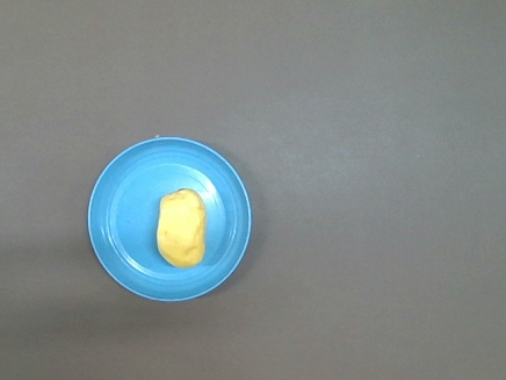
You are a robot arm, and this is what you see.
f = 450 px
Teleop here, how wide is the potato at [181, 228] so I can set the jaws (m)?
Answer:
0.055 m
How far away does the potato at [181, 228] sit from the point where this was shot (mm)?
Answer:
507 mm
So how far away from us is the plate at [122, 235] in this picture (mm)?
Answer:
563 mm
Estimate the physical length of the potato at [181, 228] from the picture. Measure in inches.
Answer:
3.5 in
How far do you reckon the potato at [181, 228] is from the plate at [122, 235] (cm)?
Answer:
9.4 cm
